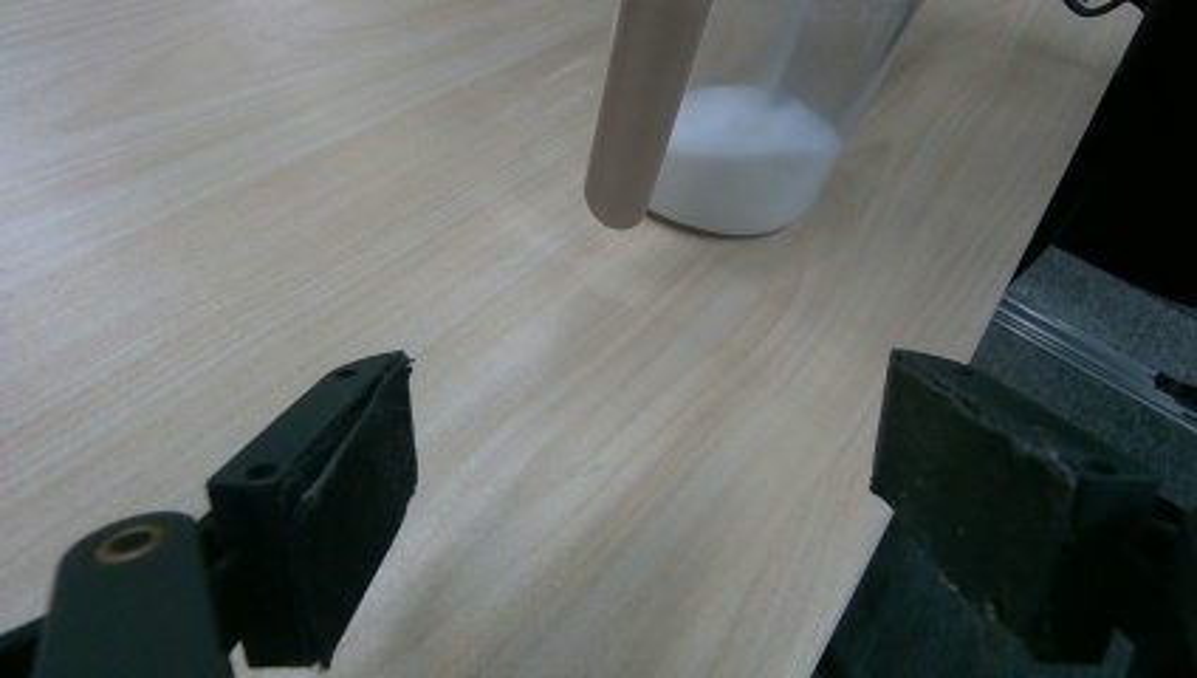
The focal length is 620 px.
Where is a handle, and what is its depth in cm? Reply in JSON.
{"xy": [630, 168], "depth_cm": 14.2}
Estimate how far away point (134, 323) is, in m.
0.14
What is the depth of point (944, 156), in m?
0.24
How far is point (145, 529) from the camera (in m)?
0.06
